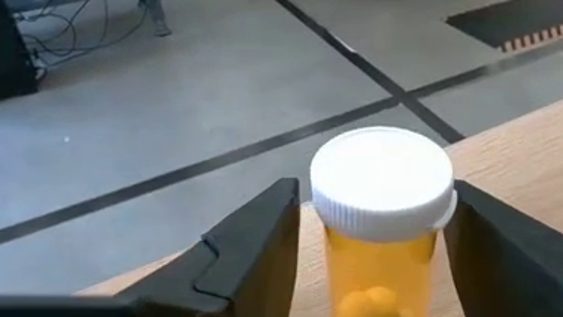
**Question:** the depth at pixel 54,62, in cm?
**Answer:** It's about 259.0cm away.

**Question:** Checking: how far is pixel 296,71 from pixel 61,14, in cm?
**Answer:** Just about 172.2cm.

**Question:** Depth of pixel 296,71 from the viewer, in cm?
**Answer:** 223.8cm.

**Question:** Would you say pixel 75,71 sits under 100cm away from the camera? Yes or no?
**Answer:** no

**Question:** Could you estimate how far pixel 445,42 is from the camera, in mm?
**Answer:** Roughly 2286mm.

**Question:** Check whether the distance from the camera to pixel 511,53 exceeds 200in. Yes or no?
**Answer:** no

